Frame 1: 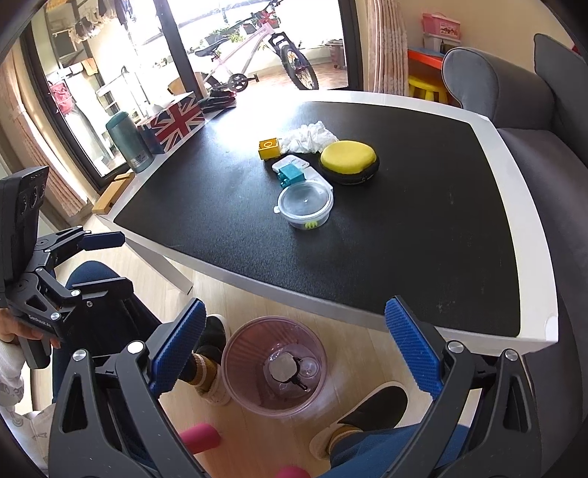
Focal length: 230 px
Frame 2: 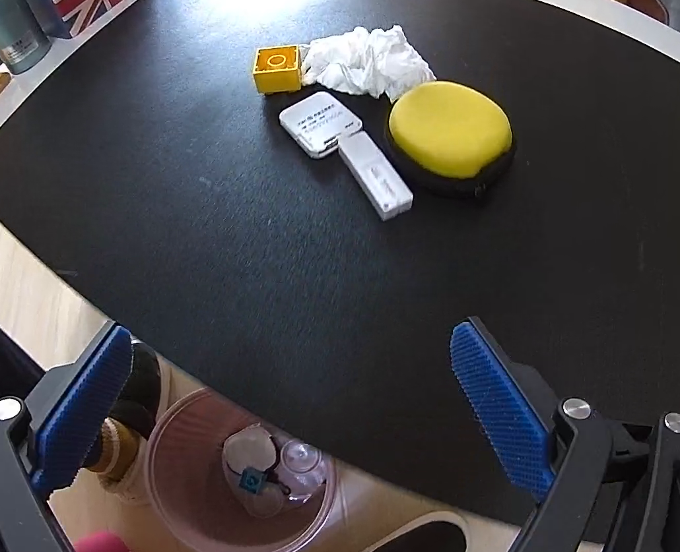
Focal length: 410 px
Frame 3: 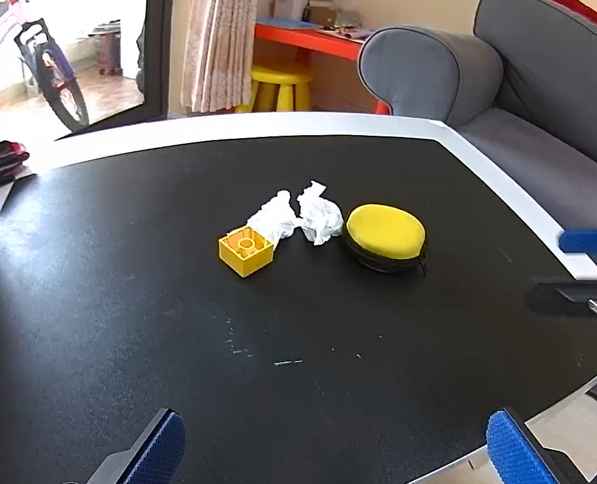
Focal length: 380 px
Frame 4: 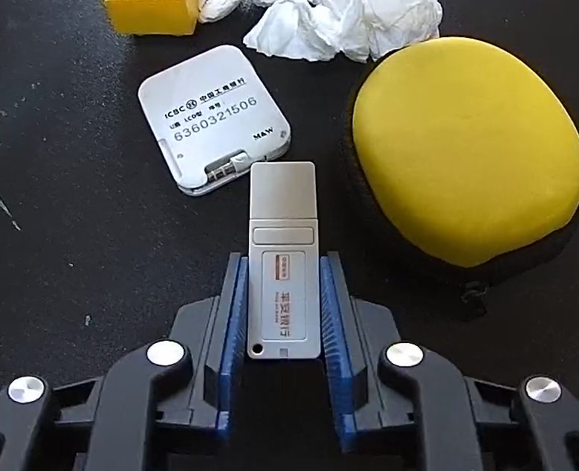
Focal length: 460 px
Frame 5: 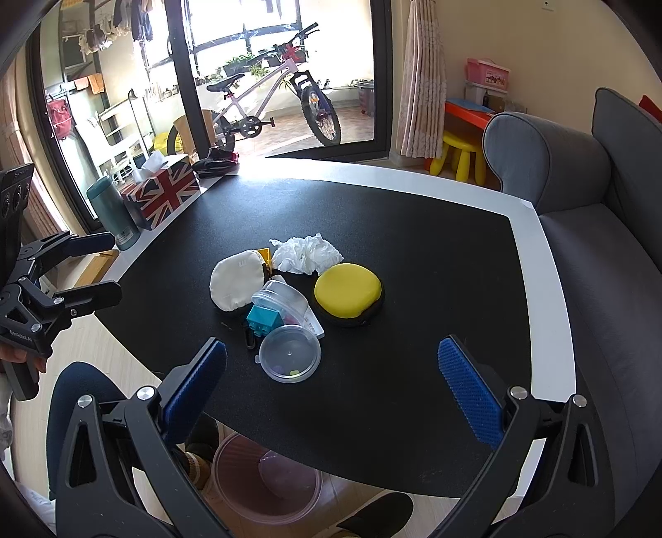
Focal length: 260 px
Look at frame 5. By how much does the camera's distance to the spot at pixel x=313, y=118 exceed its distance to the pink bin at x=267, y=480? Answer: approximately 94.9 centimetres
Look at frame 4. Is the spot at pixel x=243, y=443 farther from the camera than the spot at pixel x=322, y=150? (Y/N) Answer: N
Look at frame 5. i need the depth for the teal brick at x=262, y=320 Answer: approximately 24.9 centimetres
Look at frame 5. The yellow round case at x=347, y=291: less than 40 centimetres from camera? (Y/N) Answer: Y
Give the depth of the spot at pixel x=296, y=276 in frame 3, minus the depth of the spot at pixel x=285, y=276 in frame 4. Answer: 18.1 centimetres
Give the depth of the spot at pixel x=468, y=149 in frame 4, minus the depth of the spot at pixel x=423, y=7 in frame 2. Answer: -19.8 centimetres
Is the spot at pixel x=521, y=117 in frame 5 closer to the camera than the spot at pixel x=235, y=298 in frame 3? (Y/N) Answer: N
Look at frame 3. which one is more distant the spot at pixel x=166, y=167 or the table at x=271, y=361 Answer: the spot at pixel x=166, y=167
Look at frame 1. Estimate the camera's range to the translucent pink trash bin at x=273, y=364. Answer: approximately 54.6 centimetres
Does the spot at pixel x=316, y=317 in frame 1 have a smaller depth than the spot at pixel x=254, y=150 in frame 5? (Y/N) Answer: Y
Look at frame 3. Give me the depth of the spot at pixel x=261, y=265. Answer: approximately 30.0 centimetres
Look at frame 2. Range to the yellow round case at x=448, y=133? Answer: approximately 20.7 centimetres
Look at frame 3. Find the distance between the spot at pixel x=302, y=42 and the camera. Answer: approximately 116.3 centimetres
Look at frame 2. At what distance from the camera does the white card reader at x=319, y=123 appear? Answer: approximately 24.1 centimetres
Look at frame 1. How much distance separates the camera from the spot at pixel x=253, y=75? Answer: approximately 143.0 centimetres
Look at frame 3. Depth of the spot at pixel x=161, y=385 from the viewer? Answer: approximately 21.6 centimetres
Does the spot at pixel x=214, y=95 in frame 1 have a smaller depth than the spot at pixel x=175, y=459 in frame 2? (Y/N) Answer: N
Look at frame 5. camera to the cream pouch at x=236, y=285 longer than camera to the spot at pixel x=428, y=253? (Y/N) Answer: N
